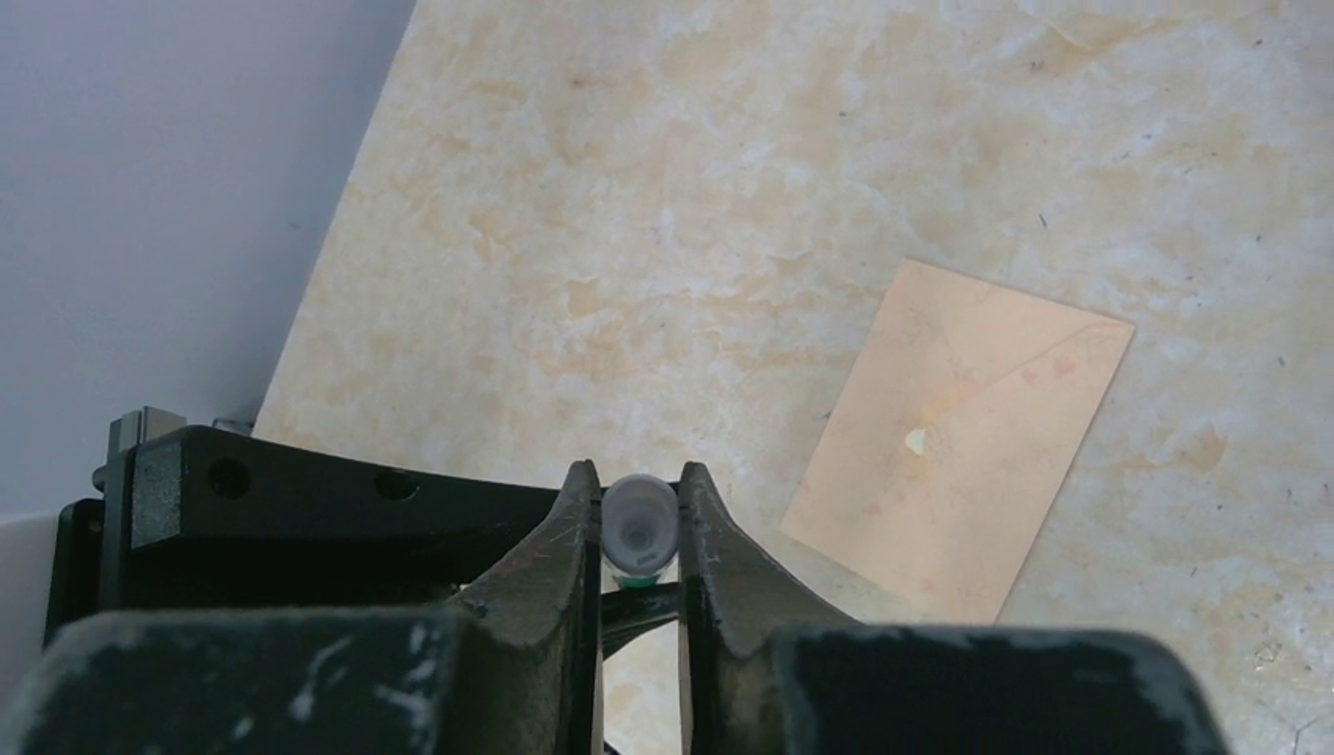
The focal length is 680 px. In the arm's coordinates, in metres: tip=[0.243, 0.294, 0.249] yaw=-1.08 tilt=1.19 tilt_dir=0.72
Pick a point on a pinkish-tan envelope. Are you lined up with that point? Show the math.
Pinkish-tan envelope: pixel (983, 368)
Where the gripper would land if it went straight down: (885, 525)
Gap right in the image ≈ 0.055 m
Gap up in the image ≈ 0.074 m
Image right, in the arm's axes = (cos(yaw), sin(yaw)) = (cos(-1.08), sin(-1.08)) = (0.471, -0.882)
Image up, in the arm's axes = (-sin(yaw), cos(yaw)) = (0.882, 0.471)
Move = gap right × image right + gap up × image up = 0.055 × (0.471, -0.882) + 0.074 × (0.882, 0.471) = (0.091, -0.014) m
New position = tip + move = (0.243, 0.294) + (0.091, -0.014) = (0.334, 0.280) m
Length of the move = √(0.091² + (-0.014)²) = 0.092 m
Lined up (within 0.02 m)? 0.092 ≥ 0.02, so no
